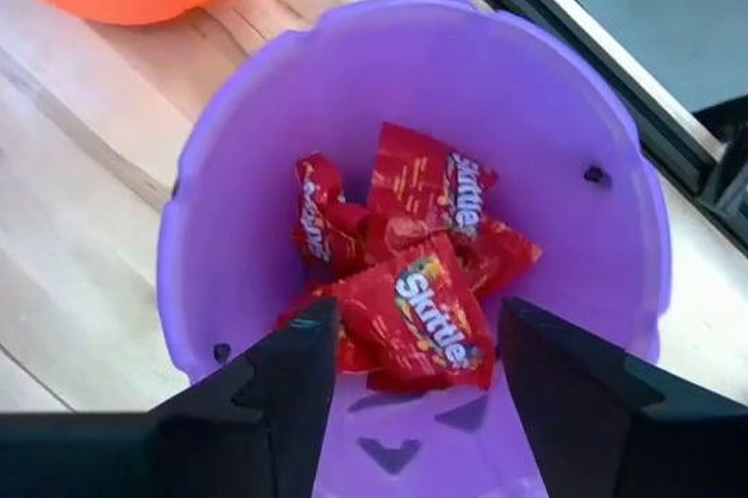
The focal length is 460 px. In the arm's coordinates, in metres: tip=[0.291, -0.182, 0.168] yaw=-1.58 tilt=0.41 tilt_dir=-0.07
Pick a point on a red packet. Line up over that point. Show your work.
Red packet: at (408, 307)
Spot straight below the gripper: (403, 293)
Error right in the image ≈ 0.003 m
Error up in the image ≈ -0.006 m
Image right, in the arm's axes = (cos(yaw), sin(yaw)) = (cos(-1.58), sin(-1.58)) = (-0.009, -1.000)
Image up, in the arm's axes = (-sin(yaw), cos(yaw)) = (1.000, -0.009)
Move = error right * image right + error up * image up = 0.003 * (-0.009, -1.000) + (-0.006) * (1.000, -0.009) = (-0.006, -0.003) m
New position = tip + move = (0.291, -0.182) + (-0.006, -0.003) = (0.285, -0.185) m
Length of the move = sqrt((-0.006)^2 + (-0.003)^2) = 0.007 m
Lined up before moving (within 0.02 m)? 0.007 < 0.02, so yes
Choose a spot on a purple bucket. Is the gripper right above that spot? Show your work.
Purple bucket: at (421, 63)
Spot straight below the gripper: (403, 293)
Error right in the image ≈ 0.005 m
Error up in the image ≈ 0.094 m
Image right, in the arm's axes = (cos(yaw), sin(yaw)) = (cos(-1.58), sin(-1.58)) = (-0.009, -1.000)
Image up, in the arm's axes = (-sin(yaw), cos(yaw)) = (1.000, -0.009)
Move = error right * image right + error up * image up = 0.005 * (-0.009, -1.000) + 0.094 * (1.000, -0.009) = (0.094, -0.006) m
New position = tip + move = (0.291, -0.182) + (0.094, -0.006) = (0.385, -0.188) m
Length of the move = sqrt(0.094^2 + (-0.006)^2) = 0.094 m
Lined up (within 0.02 m)? 0.094 >= 0.02, so no
